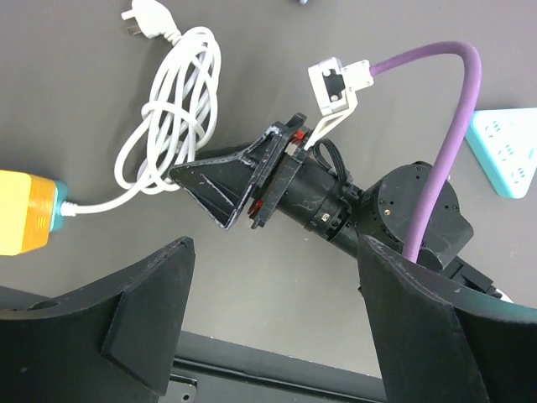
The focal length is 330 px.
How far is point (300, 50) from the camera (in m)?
0.393
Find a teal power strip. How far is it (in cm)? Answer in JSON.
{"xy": [500, 136], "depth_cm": 45.9}
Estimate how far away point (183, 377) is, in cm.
36.6
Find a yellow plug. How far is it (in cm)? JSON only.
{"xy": [28, 197], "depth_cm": 24.2}
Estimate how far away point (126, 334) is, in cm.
8.3
